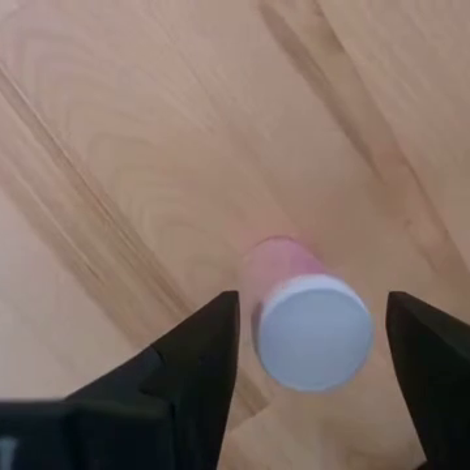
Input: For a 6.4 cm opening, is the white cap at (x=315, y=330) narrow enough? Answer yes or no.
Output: Yes
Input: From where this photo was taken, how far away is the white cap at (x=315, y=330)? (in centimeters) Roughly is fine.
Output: 9
